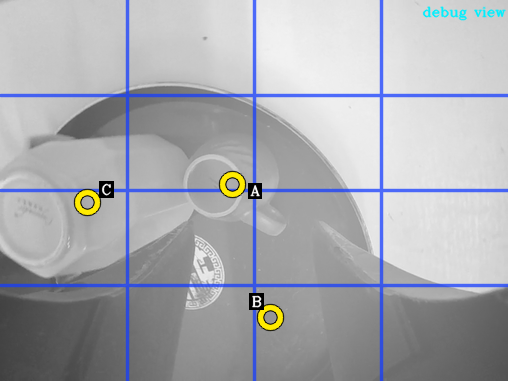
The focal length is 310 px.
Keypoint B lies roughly 13.6 centimeters from the fingertips.
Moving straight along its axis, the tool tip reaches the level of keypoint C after 0.9 centimeters.
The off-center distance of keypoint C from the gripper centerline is 7.9 centimeters to the left.
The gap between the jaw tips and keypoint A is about 4.5 centimeters.
